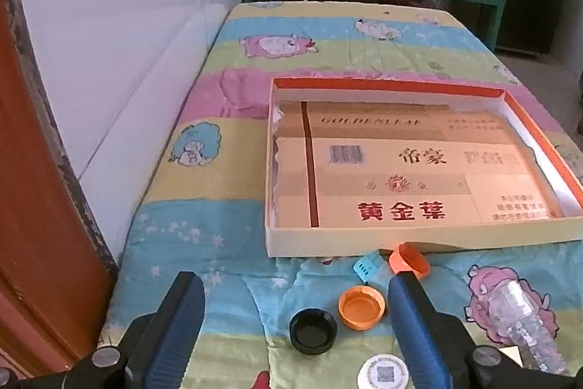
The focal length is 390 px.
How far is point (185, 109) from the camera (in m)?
0.452
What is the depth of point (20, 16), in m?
0.156
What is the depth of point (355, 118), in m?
0.434
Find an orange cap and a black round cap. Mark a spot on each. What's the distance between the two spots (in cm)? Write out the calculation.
Orange cap: at (406, 256), depth ≈ 27.1 cm
Black round cap: at (310, 329), depth ≈ 24.0 cm
Gap in the image plane ≈ 8.1 cm
Depth gap = 27.1 - 24.0 = 3.1 cm
Total distance = sqrt(gap in the image plane^2 + depth gap^2) = sqrt(8.1^2 + 3.1^2) = 8.7 cm
